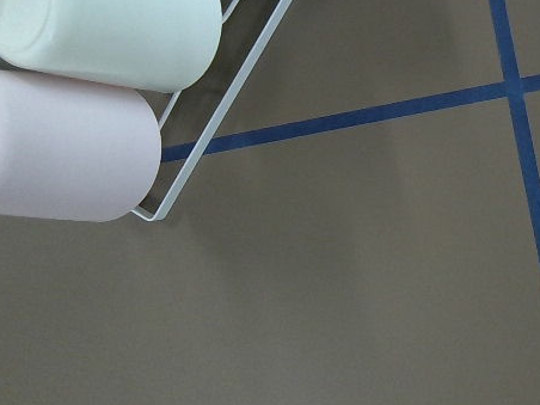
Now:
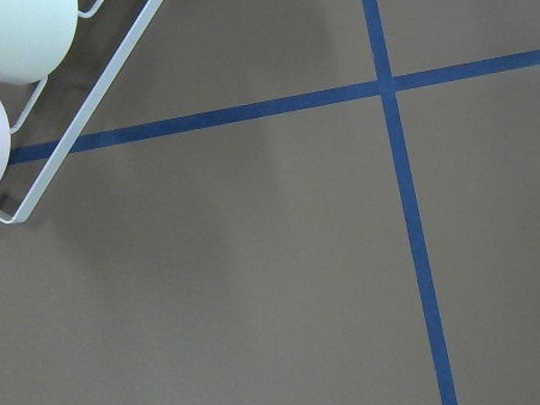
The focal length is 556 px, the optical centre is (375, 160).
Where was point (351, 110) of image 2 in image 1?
[476, 112]
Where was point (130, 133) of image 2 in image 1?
[259, 135]
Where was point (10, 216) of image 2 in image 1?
[151, 214]
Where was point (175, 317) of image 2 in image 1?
[301, 315]
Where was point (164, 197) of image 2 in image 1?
[291, 198]
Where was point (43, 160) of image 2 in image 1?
[180, 161]
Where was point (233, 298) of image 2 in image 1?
[357, 299]
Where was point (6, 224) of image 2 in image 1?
[148, 221]
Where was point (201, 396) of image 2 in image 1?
[325, 393]
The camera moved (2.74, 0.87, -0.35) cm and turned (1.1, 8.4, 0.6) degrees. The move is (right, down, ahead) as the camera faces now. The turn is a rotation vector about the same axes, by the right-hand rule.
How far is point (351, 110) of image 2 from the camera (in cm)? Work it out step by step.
Match in image 1: (476, 112)
Lens distortion: small
Corrected for the turn = (476, 112) rotated by (-1.1, -8.4, -0.6) degrees = (393, 123)
Disparity in x = 393 - 351 = 42 px
Pixels from centre = 393 - 375 = 18 px
Depth = (focal length * move right - pixels from centre * move ahead) / disparity = (556 * 2.74 - 18 * (-0.35)) / 42 = (1523.44 - (-6.3)) / 42 = 1529.74 / 42 = 36.4 cm
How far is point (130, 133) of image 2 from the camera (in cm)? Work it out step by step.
Match in image 1: (259, 135)
Lens distortion: small
Corrected for the turn = (259, 135) rotated by (-1.1, -8.4, -0.6) degrees = (170, 147)
Disparity in x = 170 - 130 = 40 px
Pixels from centre = 170 - 375 = -205 px
Depth = (focal length * move right - pixels from centre * move ahead) / disparity = (556 * 2.74 - (-205) * (-0.35)) / 40 = (1523.44 - 71.75) / 40 = 1451.69 / 40 = 36.3 cm
